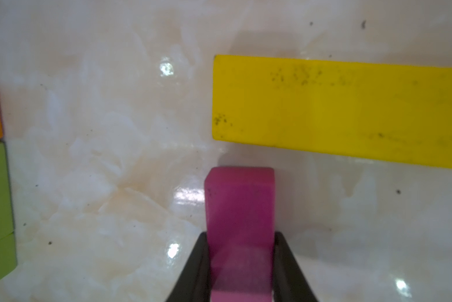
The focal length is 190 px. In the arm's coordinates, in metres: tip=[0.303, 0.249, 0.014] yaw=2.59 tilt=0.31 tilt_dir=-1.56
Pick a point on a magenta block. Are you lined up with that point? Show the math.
Magenta block: pixel (239, 206)
Spot straight below the gripper: (249, 247)
Offset right in the image ≈ -0.002 m
Offset up in the image ≈ 0.028 m
Image right, in the arm's axes = (cos(yaw), sin(yaw)) = (cos(2.59), sin(2.59)) = (-0.852, 0.524)
Image up, in the arm's axes = (-sin(yaw), cos(yaw)) = (-0.524, -0.852)
Move = offset right × image right + offset up × image up = -0.002 × (-0.852, 0.524) + 0.028 × (-0.524, -0.852) = (-0.013, -0.025) m
Target = tip + move = (0.303, 0.249) + (-0.013, -0.025) = (0.290, 0.224) m
Length of the move = √((-0.013)² + (-0.025)²) = 0.028 m
Lined up (within 0.02 m)? 0.028 ≥ 0.02, so no
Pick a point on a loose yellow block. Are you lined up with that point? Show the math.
Loose yellow block: pixel (361, 112)
Spot straight below the gripper: (249, 247)
Offset right in the image ≈ 0.040 m
Offset up in the image ≈ 0.063 m
Image right, in the arm's axes = (cos(yaw), sin(yaw)) = (cos(2.59), sin(2.59)) = (-0.852, 0.524)
Image up, in the arm's axes = (-sin(yaw), cos(yaw)) = (-0.524, -0.852)
Move = offset right × image right + offset up × image up = 0.040 × (-0.852, 0.524) + 0.063 × (-0.524, -0.852) = (-0.067, -0.033) m
Target = tip + move = (0.303, 0.249) + (-0.067, -0.033) = (0.236, 0.216) m
Length of the move = √((-0.067)² + (-0.033)²) = 0.075 m
Lined up (within 0.02 m)? 0.075 ≥ 0.02, so no
